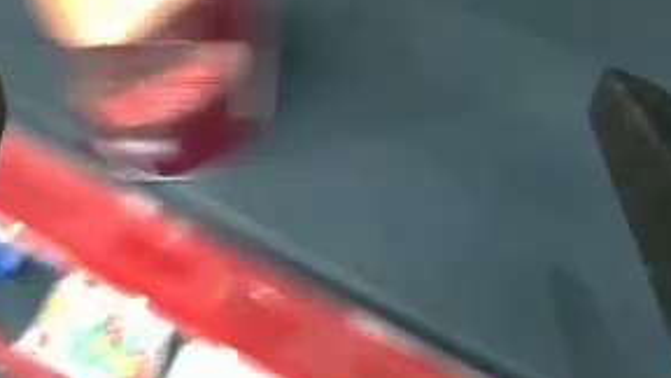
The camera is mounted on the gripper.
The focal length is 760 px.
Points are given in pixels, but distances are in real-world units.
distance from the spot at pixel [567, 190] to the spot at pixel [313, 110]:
9.1 cm
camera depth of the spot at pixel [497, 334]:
24.0 cm
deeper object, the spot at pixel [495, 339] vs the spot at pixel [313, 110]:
the spot at pixel [313, 110]
